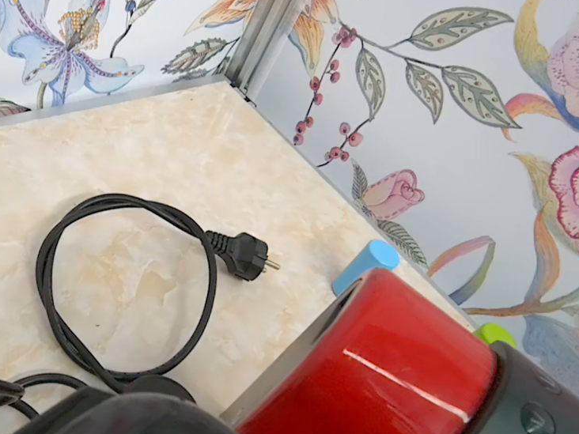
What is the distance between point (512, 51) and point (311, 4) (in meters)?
0.23

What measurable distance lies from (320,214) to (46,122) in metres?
0.30

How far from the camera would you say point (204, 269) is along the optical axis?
479 millimetres

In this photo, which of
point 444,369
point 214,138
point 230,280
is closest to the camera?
point 444,369

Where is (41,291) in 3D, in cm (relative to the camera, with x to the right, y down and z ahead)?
(-18.0, 5.1, 36.2)

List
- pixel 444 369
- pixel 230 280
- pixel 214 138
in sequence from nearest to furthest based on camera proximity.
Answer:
1. pixel 444 369
2. pixel 230 280
3. pixel 214 138

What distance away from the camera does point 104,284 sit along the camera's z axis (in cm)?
40.9

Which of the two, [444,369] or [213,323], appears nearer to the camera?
[444,369]

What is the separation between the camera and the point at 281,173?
63.6cm

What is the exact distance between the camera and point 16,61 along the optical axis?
475 mm

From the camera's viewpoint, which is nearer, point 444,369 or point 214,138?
point 444,369

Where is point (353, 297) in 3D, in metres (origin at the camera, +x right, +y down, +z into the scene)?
(0.023, 0.032, 0.240)

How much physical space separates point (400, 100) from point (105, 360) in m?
0.46

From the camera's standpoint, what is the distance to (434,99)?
67.1 centimetres

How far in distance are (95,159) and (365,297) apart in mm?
349

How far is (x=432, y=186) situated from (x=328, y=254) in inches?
6.76

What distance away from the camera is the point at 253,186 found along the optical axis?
1.952 ft

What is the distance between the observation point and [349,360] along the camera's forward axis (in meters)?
0.22

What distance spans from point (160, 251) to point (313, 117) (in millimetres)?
350

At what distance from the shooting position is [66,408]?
4.21 inches

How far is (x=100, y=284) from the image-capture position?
40.6cm

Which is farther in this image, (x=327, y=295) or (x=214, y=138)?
(x=214, y=138)

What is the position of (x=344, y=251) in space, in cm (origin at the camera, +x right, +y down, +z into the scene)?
(4.8, 3.5, 59.6)
